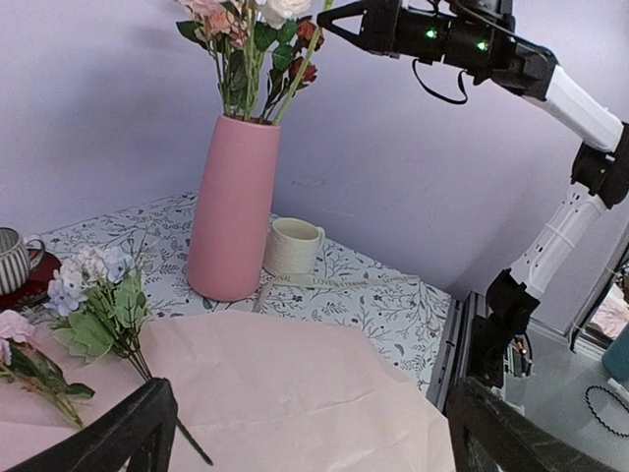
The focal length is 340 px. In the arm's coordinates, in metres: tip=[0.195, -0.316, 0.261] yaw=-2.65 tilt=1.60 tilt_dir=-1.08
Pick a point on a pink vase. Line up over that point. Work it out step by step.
Pink vase: at (232, 213)
Where the gripper would land: below the picture
Gap right in the picture ≈ -0.085 m
Gap up in the picture ≈ 0.346 m
Picture right, in the arm's axes = (cos(yaw), sin(yaw)) = (cos(-2.65), sin(-2.65)) = (-0.882, -0.472)
Picture up, in the arm's axes = (-sin(yaw), cos(yaw)) = (0.472, -0.882)
Move = gap right × picture right + gap up × picture up = -0.085 × (-0.882, -0.472) + 0.346 × (0.472, -0.882) = (0.238, -0.265) m
Goal = tip + move = (0.195, -0.316) + (0.238, -0.265) = (0.433, -0.581) m
Distance to move = √(0.238² + (-0.265)²) = 0.356 m
Already lined up (within 0.02 m)? 0.356 ≥ 0.02, so no
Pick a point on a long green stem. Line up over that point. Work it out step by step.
Long green stem: at (287, 102)
Where the gripper would land: below the picture
Gap right in the picture ≈ -0.050 m
Gap up in the picture ≈ 0.398 m
Picture right, in the arm's axes = (cos(yaw), sin(yaw)) = (cos(-2.65), sin(-2.65)) = (-0.882, -0.472)
Picture up, in the arm's axes = (-sin(yaw), cos(yaw)) = (0.472, -0.882)
Move = gap right × picture right + gap up × picture up = -0.050 × (-0.882, -0.472) + 0.398 × (0.472, -0.882) = (0.232, -0.327) m
Goal = tip + move = (0.195, -0.316) + (0.232, -0.327) = (0.427, -0.643) m
Distance to move = √(0.232² + (-0.327)²) = 0.401 m
Already lined up (within 0.02 m)? 0.401 ≥ 0.02, so no
